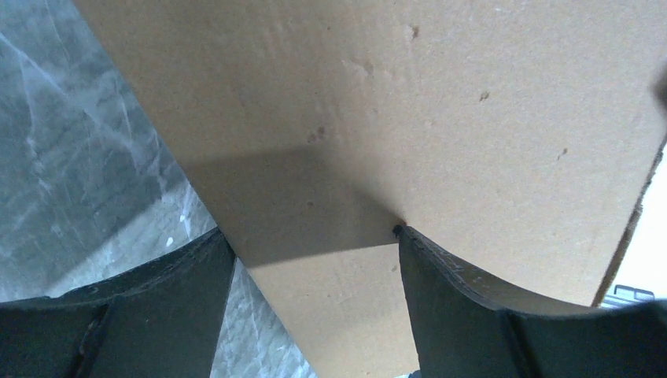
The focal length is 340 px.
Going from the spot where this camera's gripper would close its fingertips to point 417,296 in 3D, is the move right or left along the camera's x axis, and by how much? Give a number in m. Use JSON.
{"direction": "right", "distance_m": 0.035}

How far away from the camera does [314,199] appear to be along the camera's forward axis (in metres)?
0.126

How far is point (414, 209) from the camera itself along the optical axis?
14.0 centimetres

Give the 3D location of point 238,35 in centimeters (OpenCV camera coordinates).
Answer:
(-2.4, -4.1, 8.8)

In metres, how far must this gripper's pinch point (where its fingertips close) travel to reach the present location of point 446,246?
0.060

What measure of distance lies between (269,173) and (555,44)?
10.2 centimetres

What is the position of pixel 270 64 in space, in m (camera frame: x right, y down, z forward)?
(-0.017, -0.035, 0.094)

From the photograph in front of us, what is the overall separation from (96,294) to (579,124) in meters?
0.165

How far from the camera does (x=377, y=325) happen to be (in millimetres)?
182

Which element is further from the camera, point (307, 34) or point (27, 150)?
point (27, 150)

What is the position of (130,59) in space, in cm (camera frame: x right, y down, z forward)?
(-5.2, -3.4, 8.7)

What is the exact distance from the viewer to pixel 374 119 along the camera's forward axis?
0.111 m

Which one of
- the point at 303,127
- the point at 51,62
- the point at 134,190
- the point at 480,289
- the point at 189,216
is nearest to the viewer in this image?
the point at 480,289

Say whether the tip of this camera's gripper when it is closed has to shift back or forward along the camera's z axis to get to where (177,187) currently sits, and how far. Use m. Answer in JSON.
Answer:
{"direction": "forward", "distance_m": 0.024}

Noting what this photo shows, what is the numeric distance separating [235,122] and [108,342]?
64 mm

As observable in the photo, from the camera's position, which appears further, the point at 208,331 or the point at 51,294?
the point at 51,294

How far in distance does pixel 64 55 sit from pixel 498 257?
0.686 feet

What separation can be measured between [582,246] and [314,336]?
0.148 m

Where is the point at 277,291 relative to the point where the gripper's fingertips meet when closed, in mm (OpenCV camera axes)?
(-19, 28, 3)

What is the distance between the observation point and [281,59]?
0.094m

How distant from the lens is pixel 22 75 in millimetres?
123

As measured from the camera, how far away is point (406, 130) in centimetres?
11.6

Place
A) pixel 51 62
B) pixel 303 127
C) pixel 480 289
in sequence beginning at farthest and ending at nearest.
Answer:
pixel 51 62 → pixel 303 127 → pixel 480 289

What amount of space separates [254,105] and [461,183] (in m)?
0.086

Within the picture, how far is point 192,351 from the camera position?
10.1 cm

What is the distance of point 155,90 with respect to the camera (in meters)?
0.092

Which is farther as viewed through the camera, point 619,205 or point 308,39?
point 619,205
